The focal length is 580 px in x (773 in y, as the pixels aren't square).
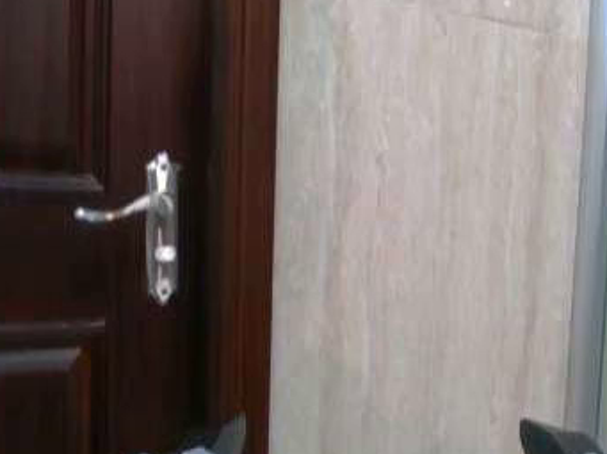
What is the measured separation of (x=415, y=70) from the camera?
738 millimetres

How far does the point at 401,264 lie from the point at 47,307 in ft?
1.423

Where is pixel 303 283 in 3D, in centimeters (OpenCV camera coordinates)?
(0.1, 5.2, 70.5)

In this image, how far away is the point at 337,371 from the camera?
72.3cm

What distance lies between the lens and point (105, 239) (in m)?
0.724

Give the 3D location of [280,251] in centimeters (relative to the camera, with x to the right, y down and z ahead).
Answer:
(-2.7, 2.3, 69.5)

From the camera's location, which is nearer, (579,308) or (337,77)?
(337,77)

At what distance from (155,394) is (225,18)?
360mm

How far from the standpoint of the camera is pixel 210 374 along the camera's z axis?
69.2cm

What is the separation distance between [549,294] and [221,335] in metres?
0.483

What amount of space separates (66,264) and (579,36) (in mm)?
737

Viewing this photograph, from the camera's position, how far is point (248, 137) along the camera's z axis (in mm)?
659

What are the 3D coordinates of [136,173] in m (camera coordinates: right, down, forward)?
(-0.204, -0.049, 0.729)

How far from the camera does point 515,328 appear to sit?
2.648 feet

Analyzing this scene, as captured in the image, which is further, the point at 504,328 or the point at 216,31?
the point at 504,328

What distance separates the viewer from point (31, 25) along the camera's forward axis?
0.692m

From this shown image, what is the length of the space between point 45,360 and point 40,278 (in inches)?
2.92

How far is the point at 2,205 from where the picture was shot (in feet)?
2.279

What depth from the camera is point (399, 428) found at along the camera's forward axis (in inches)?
29.79

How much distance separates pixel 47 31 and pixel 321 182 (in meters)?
0.343

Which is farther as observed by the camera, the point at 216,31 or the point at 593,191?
the point at 593,191
